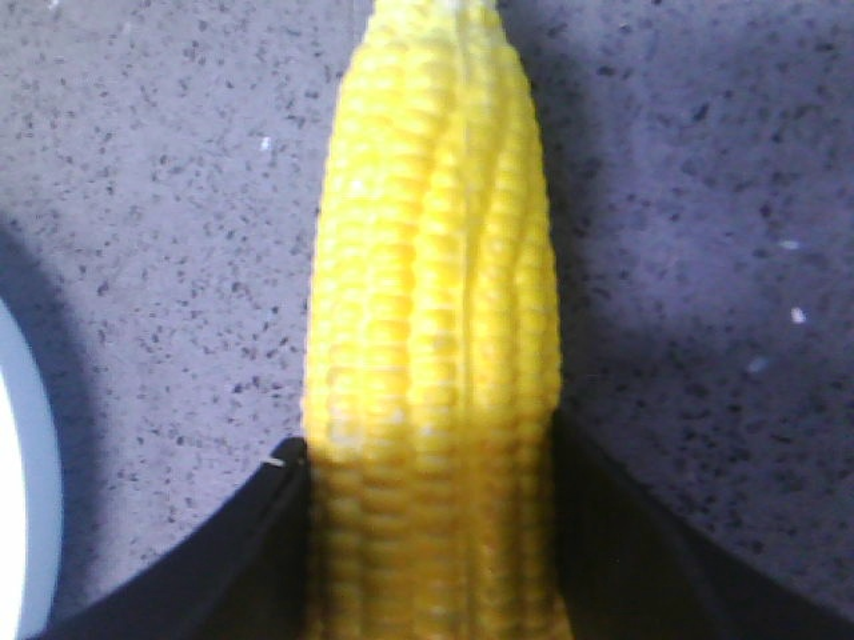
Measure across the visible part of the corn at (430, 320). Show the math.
Physical size ≈ 4.2 cm
Endpoints: (310, 323), (557, 317)
Size in pixels = √((557 − 310)² + (323 − 317)²) = 247 px
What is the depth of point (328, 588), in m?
0.099
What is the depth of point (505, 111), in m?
0.110
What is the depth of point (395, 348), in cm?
10.1
